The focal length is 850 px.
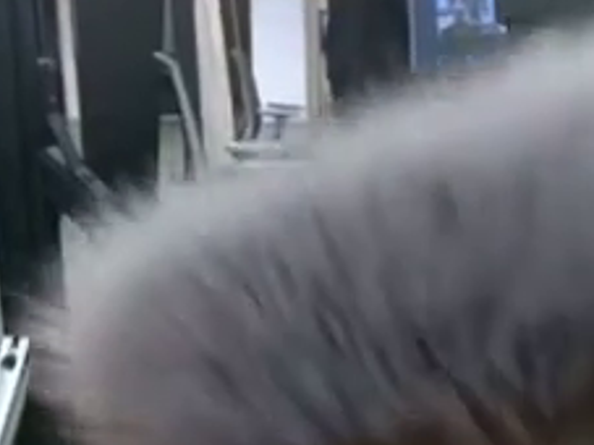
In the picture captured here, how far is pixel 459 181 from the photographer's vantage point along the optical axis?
0.063 m

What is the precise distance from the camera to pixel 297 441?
0.210 feet

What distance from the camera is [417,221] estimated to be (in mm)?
63

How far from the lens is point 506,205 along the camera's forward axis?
62 mm

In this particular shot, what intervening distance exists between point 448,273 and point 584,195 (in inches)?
0.46

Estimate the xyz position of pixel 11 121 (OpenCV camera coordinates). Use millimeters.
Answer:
(-182, -65, 580)

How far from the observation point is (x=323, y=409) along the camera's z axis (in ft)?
0.209

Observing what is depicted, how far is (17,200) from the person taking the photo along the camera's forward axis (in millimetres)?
587

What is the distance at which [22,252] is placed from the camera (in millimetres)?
594

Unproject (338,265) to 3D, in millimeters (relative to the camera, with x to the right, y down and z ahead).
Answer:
(3, 3, 64)

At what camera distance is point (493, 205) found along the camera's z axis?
0.062 m

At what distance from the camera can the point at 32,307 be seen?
602mm

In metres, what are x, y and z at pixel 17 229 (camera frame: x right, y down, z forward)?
(-0.182, 0.005, 0.591)
